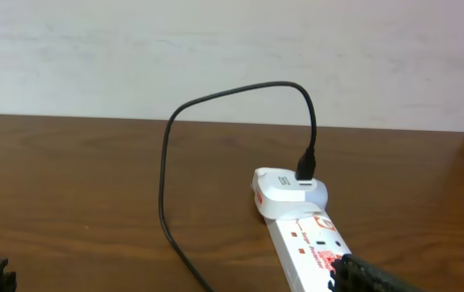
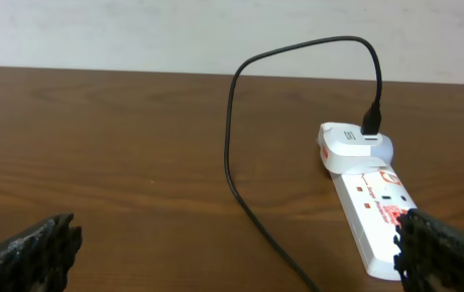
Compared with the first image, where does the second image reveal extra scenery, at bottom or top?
bottom

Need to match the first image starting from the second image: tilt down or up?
up

